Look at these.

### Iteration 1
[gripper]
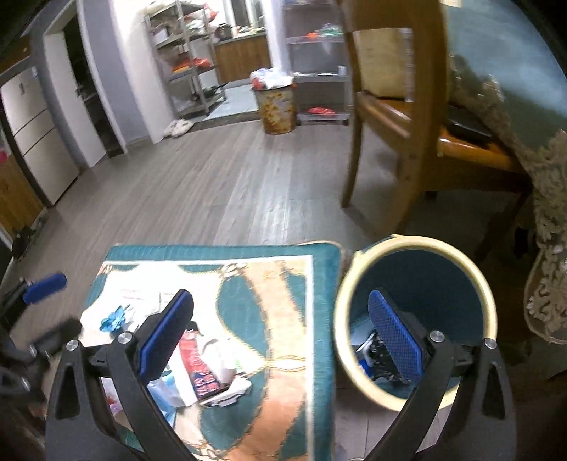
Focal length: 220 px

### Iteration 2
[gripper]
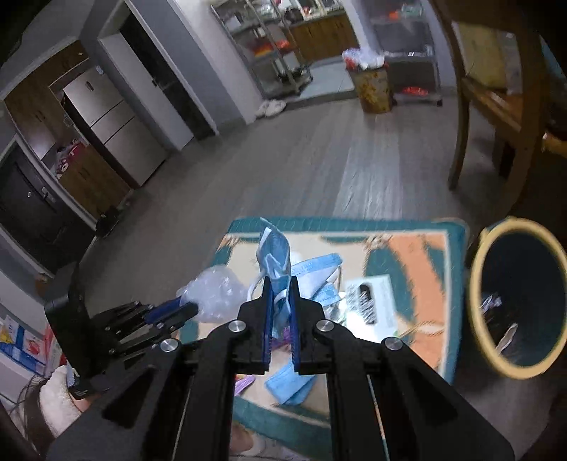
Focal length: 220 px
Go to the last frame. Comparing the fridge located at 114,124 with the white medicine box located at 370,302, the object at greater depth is the fridge.
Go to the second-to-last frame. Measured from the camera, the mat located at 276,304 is 11.7 in away.
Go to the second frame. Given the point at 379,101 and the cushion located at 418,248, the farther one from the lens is the point at 379,101.
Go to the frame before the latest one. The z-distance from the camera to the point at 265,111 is 42.7 in.
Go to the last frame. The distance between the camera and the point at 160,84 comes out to 77.6 in.
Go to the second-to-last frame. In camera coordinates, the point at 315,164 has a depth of 36.6 in.
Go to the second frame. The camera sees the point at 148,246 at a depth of 47.5 in.
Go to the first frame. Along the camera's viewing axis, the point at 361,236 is 25.4 in out.
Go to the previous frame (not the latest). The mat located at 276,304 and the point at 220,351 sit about 4.2 in from each other.
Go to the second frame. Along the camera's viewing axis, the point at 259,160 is 47.8 in out.
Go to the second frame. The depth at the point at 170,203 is 56.6 in.
